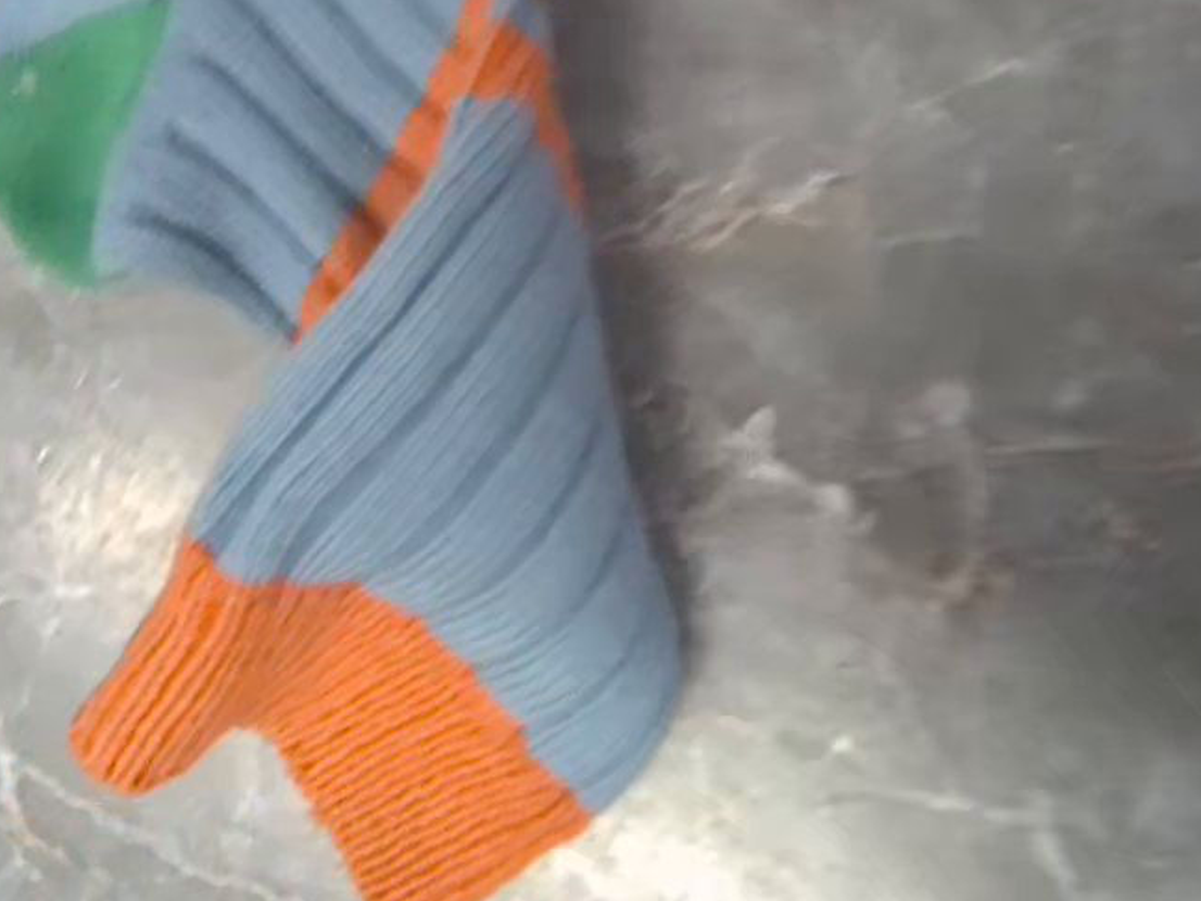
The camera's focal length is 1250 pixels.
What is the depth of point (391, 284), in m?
0.151
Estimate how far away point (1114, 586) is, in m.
0.159
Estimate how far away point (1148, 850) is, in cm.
15.9
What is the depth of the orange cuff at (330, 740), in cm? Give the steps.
Actual size ≈ 6.4 cm
Opposite edges: (138, 631), (536, 857)
Size in the image = sqrt((536 - 138)^2 + (857 - 631)^2) = 458 px
Distance from the camera = focal length * actual size / size in the image = 1250 * 6.4 / 458 = 17.5 cm
